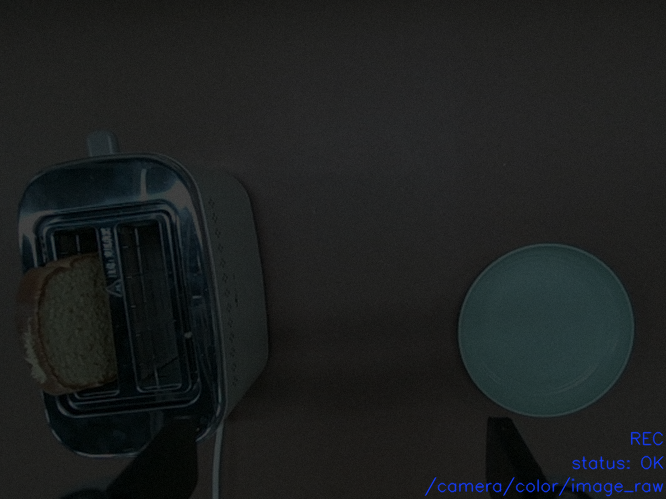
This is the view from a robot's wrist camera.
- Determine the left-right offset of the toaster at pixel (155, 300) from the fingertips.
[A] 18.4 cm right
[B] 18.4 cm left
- [B]
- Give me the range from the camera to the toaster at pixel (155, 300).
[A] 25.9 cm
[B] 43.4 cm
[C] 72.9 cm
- [B]
